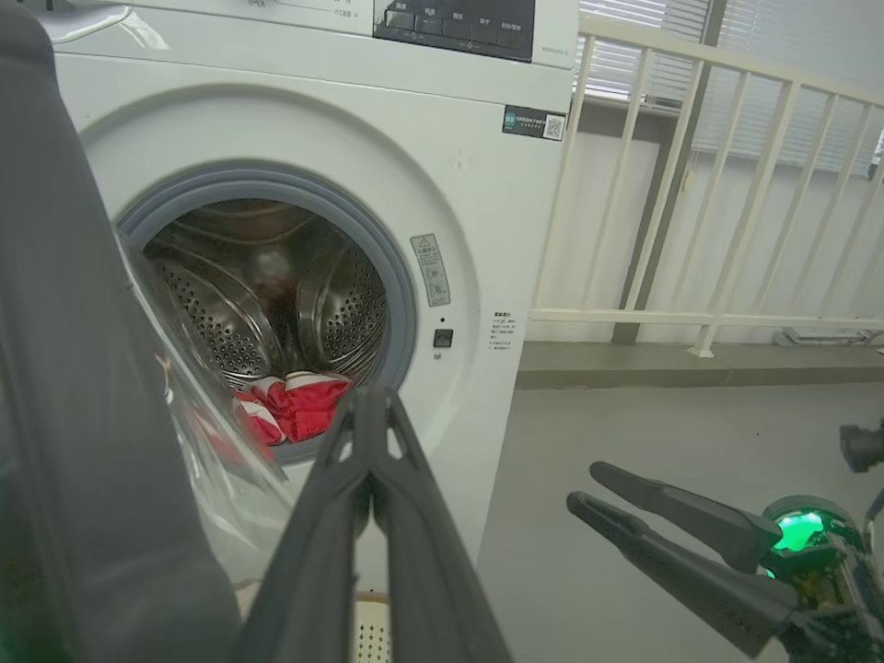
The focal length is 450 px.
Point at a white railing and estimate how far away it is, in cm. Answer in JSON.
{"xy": [877, 311], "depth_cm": 179.9}
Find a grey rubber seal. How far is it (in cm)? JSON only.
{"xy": [226, 180], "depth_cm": 40.3}
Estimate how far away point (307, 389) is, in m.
0.572
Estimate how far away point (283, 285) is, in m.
0.817
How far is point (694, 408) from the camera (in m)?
1.341
